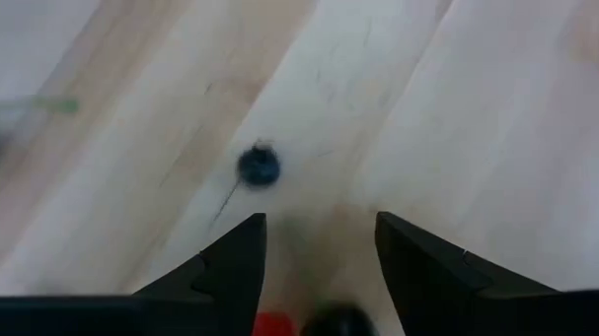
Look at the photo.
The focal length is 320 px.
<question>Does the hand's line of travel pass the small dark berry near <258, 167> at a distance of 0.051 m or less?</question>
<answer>Yep.</answer>
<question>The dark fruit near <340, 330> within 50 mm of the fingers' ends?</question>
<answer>Yep.</answer>
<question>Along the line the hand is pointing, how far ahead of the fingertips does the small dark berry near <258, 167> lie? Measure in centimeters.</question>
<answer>About 0.6 cm.</answer>
